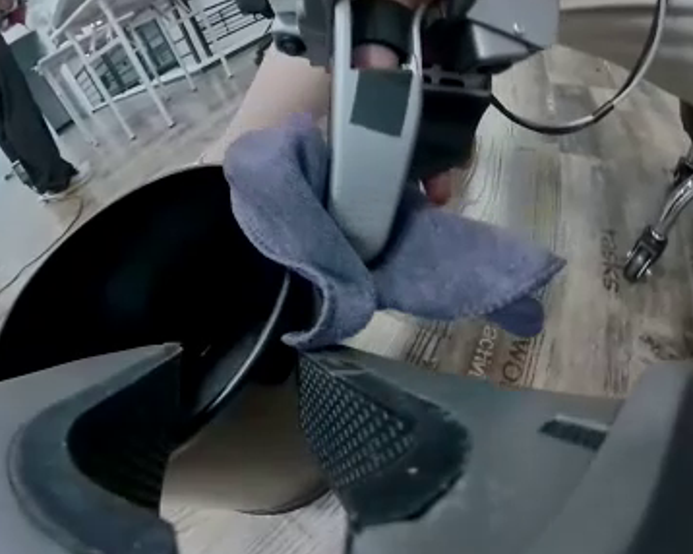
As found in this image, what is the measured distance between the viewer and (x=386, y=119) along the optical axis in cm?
11.2

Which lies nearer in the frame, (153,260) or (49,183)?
(153,260)

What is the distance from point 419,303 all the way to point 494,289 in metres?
0.036

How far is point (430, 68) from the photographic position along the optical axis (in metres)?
0.149

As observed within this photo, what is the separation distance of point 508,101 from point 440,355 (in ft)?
2.071

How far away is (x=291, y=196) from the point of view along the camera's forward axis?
116 millimetres

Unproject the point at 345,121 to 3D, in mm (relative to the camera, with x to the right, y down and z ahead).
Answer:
(2, -62, 110)

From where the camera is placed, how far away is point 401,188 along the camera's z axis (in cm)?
12.4

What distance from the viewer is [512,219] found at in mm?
437

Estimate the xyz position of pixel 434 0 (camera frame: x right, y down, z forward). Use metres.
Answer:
(0.057, -0.131, 0.112)

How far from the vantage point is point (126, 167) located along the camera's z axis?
0.971m

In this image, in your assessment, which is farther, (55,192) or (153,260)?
(55,192)

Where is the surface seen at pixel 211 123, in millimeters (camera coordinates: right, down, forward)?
(-564, -671, 1062)

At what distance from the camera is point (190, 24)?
170.1 centimetres

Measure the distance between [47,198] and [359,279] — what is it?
1665 mm

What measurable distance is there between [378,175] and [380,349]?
0.891 ft

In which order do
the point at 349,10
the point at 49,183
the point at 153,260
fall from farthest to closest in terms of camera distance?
the point at 49,183, the point at 153,260, the point at 349,10

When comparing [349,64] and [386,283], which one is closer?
[349,64]

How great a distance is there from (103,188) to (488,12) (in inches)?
52.64

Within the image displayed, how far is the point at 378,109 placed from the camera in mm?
110

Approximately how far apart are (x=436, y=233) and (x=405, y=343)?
0.245 meters

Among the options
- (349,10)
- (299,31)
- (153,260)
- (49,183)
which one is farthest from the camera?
(49,183)

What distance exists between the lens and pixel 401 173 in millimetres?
121
